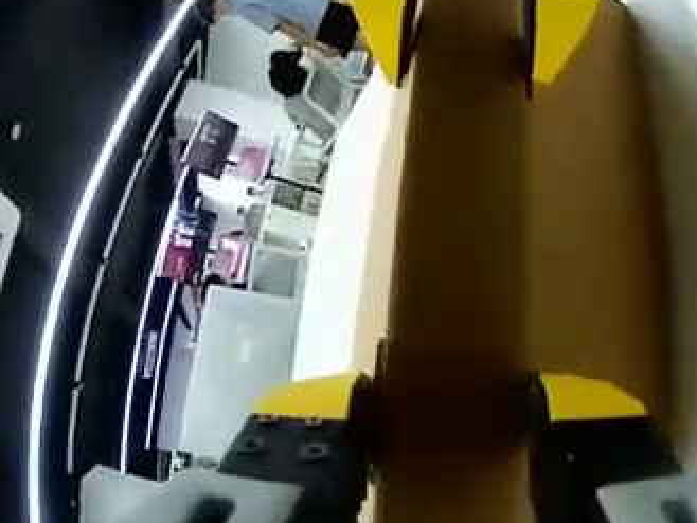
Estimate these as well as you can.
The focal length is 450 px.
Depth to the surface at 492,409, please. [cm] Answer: Maybe 10.8 cm.
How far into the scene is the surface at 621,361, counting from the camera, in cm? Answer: Its depth is about 13.7 cm.
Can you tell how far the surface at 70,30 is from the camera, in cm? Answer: It's 282.5 cm away.
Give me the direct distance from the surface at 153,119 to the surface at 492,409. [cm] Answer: My estimate is 594.3 cm.
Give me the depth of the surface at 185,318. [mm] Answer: The depth is 5846 mm.
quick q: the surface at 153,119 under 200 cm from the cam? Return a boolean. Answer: false
